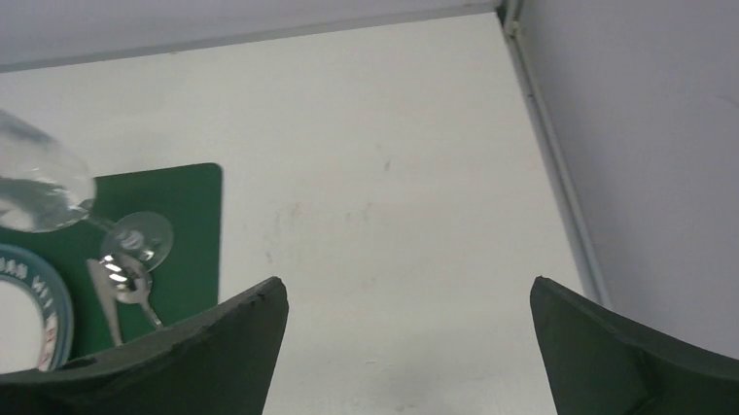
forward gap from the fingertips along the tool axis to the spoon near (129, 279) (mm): 136
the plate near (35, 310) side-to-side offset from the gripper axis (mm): 335 to the left
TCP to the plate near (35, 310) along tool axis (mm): 103
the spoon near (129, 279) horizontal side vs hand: left
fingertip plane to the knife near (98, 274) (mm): 142
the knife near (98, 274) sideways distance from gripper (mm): 297 to the left
